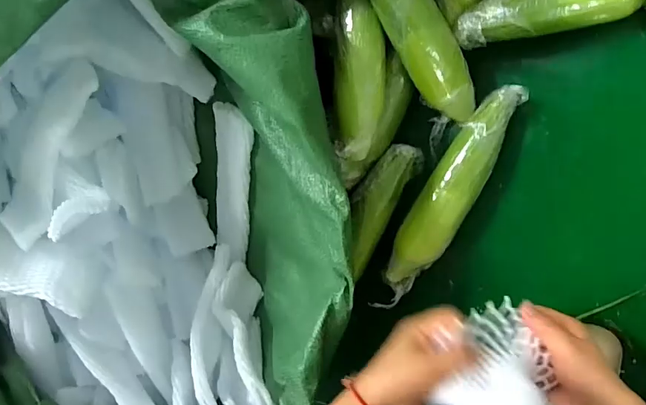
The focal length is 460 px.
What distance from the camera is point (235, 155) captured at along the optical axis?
0.505 m

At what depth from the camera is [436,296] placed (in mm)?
518

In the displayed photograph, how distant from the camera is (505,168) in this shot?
466 millimetres

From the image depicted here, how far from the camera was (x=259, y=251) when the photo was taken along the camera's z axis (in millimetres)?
547

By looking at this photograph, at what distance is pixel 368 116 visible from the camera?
1.435ft

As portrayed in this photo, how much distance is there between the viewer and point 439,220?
1.514ft

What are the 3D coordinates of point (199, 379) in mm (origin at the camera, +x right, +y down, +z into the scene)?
(-156, 200, 498)

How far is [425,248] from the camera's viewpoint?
47.6 centimetres

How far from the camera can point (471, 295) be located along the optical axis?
0.493m

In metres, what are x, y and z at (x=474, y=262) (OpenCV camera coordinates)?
(0.169, 0.068, 0.491)

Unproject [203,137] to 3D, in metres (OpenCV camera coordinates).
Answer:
(-0.152, -0.078, 0.557)

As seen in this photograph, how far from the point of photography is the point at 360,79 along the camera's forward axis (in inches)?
16.83
